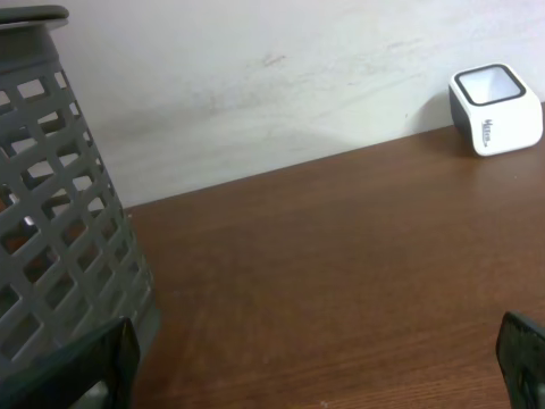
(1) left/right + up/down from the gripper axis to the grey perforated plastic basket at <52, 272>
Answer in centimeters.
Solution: Go 17.5 cm left and 7.2 cm down.
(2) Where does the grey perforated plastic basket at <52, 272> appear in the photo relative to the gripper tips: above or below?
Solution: The grey perforated plastic basket at <52, 272> appears above the gripper tips in the photo.
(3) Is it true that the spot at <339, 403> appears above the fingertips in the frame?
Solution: No.
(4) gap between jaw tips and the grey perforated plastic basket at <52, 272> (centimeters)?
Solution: It measures 22.7 cm.
